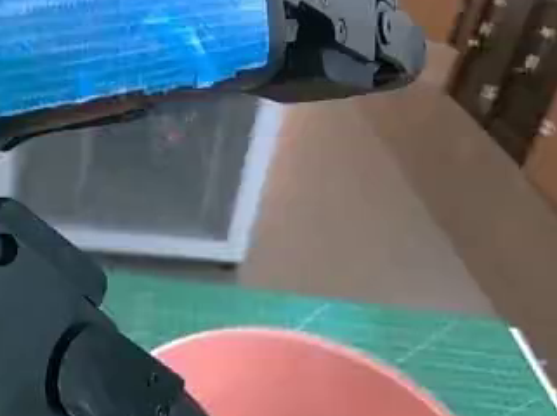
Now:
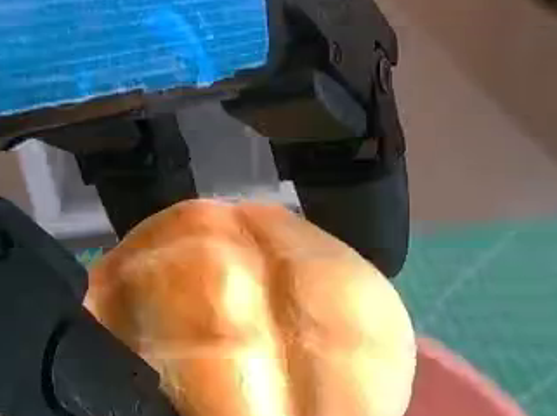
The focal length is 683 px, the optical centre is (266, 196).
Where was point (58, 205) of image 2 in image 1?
hidden
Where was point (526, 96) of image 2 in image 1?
[453, 205]
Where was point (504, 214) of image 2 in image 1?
[417, 308]
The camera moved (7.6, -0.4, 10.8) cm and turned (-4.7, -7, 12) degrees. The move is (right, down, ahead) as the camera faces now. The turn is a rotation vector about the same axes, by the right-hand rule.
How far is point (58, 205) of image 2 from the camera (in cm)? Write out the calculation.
Match in image 1: hidden, so can't triangulate
Depth by eye ≈ 142.2 cm
